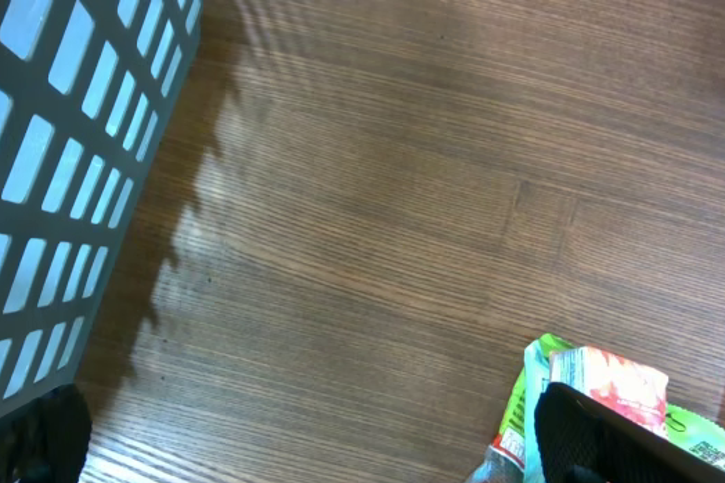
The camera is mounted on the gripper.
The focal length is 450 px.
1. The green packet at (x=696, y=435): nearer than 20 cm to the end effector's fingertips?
no
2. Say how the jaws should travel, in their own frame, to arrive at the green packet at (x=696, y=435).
right: 21.6 cm, down: 13.2 cm, forward: 11.0 cm
